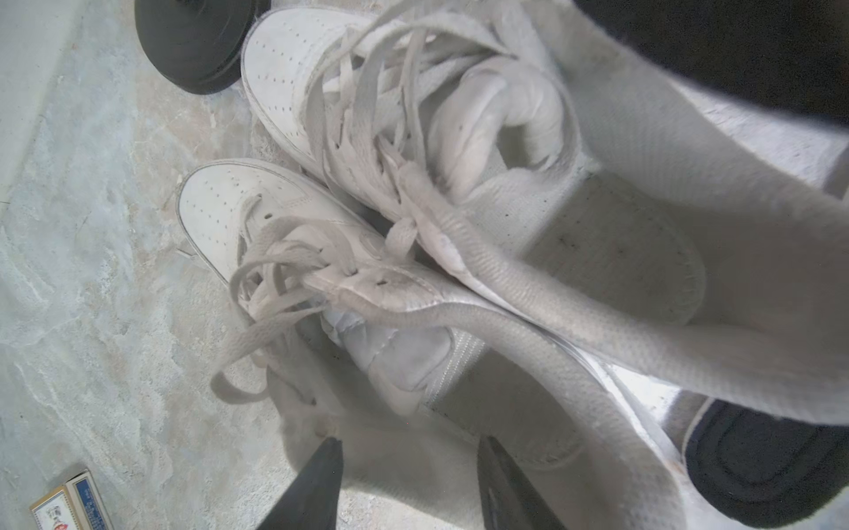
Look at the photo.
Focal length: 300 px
Is the fingertip distance to the black insole near (x=753, y=486) shorter than 3.7 inches?
Answer:
No.
